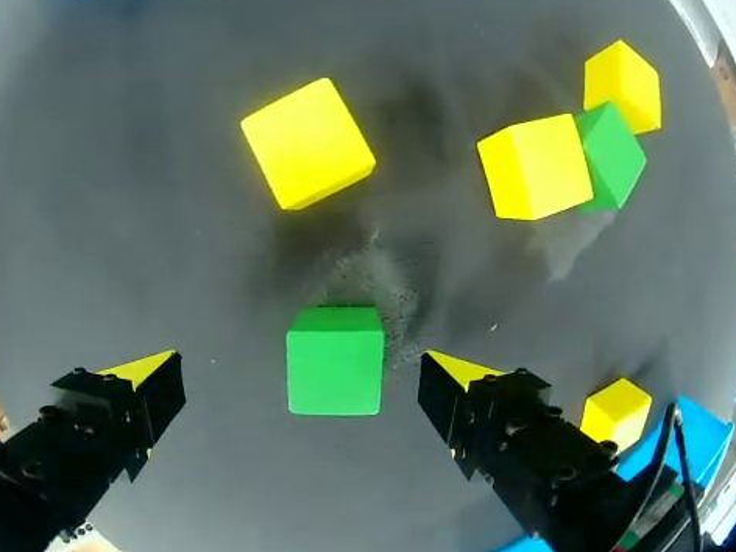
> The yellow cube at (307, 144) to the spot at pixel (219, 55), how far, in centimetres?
6.9 centimetres or so.
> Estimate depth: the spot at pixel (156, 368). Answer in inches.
Its depth is about 3.1 inches.
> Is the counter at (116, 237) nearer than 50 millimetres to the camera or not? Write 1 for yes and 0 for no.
0
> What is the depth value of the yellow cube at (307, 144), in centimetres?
Looks like 8.4 centimetres.
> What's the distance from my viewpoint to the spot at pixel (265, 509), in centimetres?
Estimated at 14.6 centimetres.
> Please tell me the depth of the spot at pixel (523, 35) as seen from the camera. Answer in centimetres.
The depth is 10.1 centimetres.
